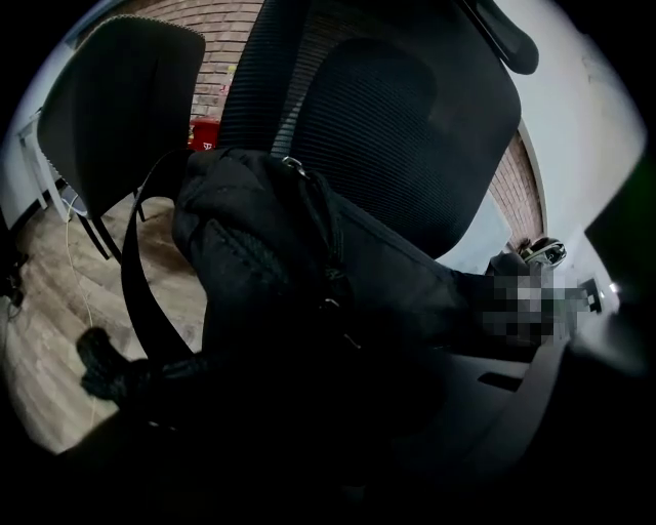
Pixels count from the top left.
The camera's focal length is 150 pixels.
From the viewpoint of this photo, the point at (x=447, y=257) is 19.7 in away.
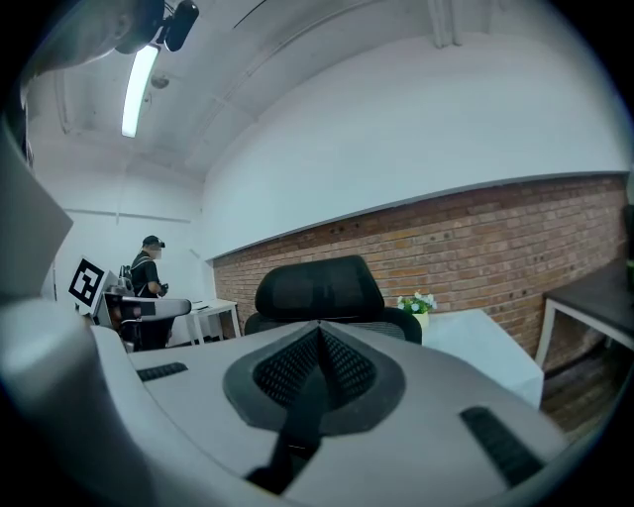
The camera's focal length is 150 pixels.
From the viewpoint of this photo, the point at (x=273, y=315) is 16.1 in away.
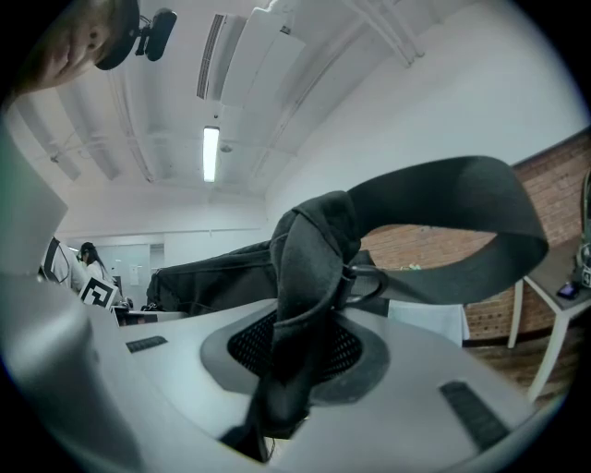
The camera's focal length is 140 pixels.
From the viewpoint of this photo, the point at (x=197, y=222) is 100.1 in away.
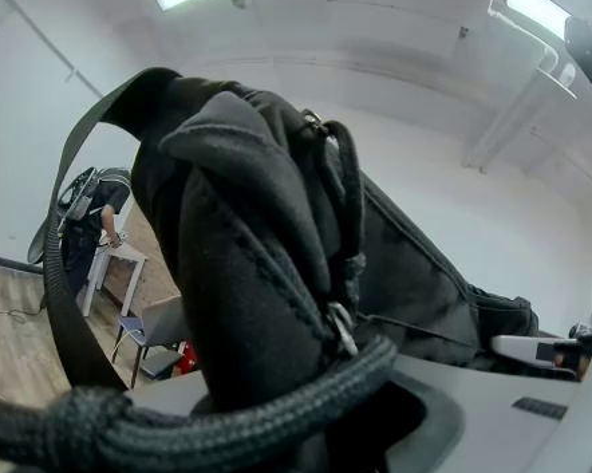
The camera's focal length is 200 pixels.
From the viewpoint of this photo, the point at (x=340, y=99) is 72.9 in away.
